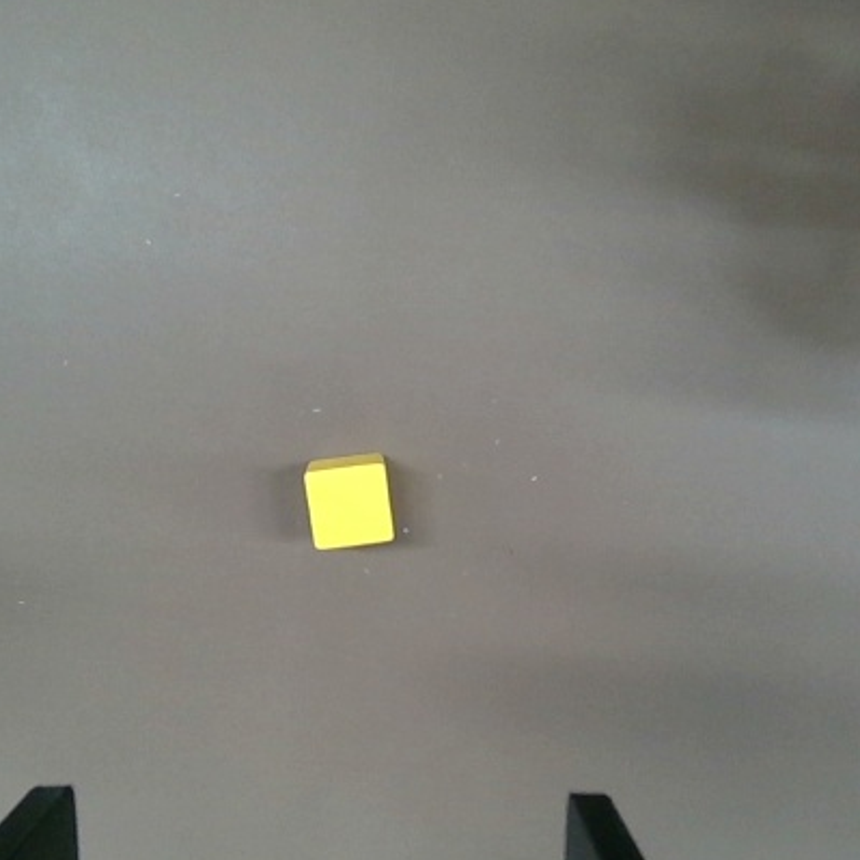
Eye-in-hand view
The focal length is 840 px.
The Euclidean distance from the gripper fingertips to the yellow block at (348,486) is 353 mm.
